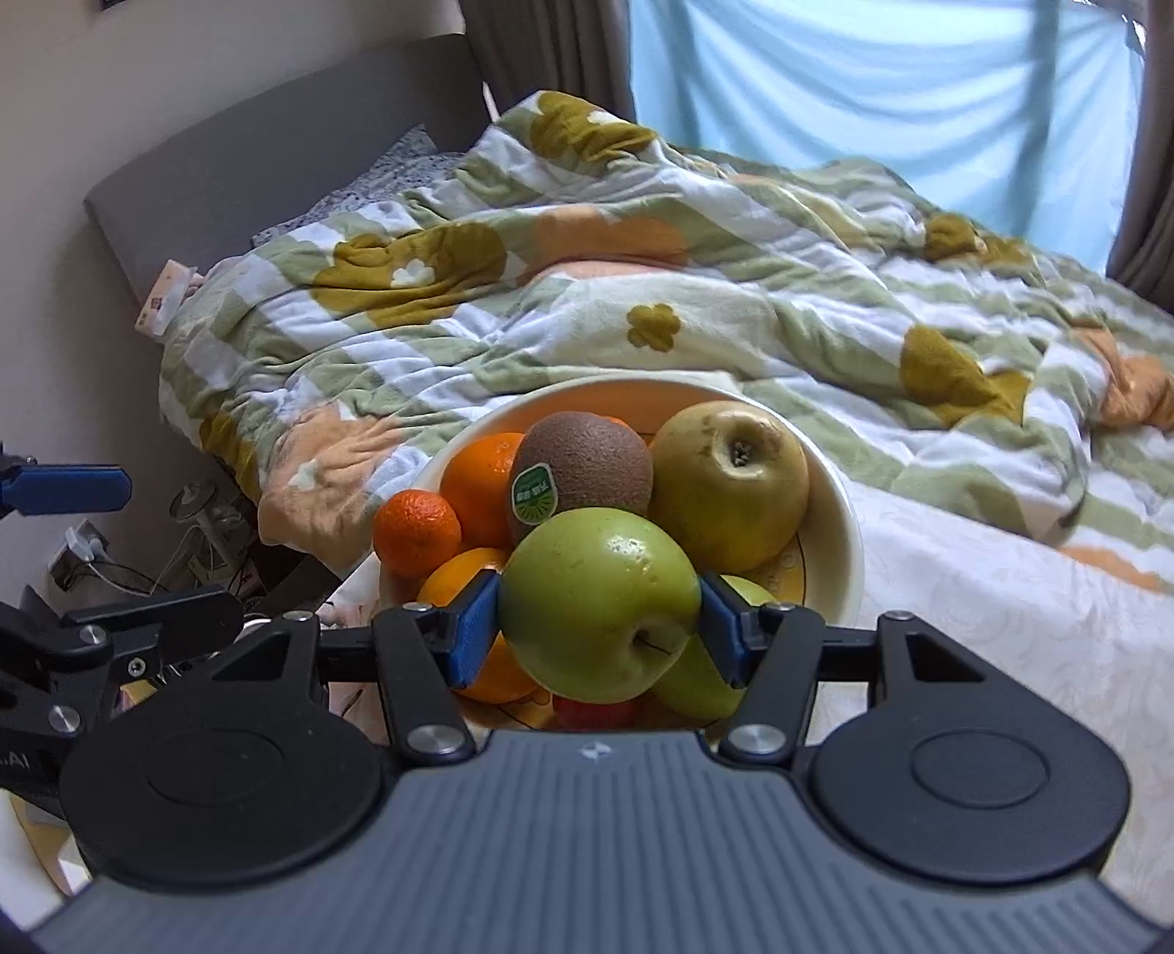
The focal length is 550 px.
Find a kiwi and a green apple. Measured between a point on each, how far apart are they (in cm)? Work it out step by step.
Kiwi: pixel (577, 459), depth ≈ 18.7 cm
Green apple: pixel (596, 597), depth ≈ 11.3 cm
Offset in the image plane ≈ 2.9 cm
Depth offset = 18.7 - 11.3 = 7.4 cm
Total distance = √(offset in the image plane² + depth offset²) = √(2.9² + 7.4²) = 7.9 cm
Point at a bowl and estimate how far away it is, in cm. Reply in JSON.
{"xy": [829, 548], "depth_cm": 20.6}
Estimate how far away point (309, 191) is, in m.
0.989
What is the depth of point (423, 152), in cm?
115.2
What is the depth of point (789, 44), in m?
0.987
